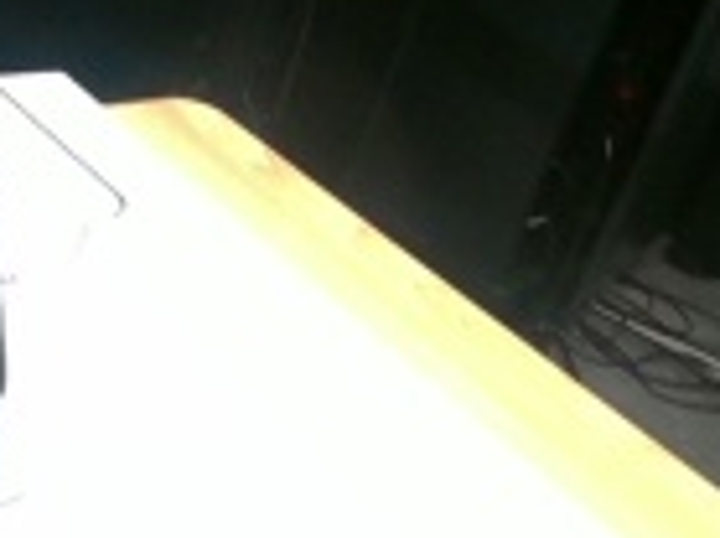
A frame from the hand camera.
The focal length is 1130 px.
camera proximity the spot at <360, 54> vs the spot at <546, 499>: the spot at <546, 499>
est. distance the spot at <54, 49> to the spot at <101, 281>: 103 centimetres
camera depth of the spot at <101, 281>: 44 centimetres
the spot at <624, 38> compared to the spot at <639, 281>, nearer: the spot at <624, 38>
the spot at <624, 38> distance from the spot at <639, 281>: 73 centimetres
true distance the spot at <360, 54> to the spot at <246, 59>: 17 centimetres
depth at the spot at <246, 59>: 151 centimetres
